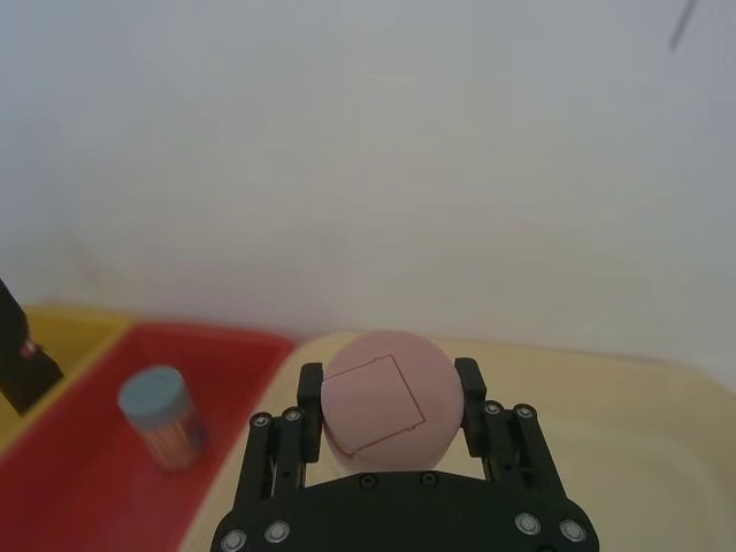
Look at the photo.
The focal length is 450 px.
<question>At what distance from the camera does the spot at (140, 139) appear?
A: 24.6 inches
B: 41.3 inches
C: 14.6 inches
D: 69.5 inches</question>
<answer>C</answer>
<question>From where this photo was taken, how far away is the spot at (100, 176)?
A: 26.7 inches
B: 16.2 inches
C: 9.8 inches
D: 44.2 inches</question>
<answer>B</answer>
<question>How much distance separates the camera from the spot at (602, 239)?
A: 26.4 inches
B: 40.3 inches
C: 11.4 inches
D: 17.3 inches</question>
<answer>C</answer>
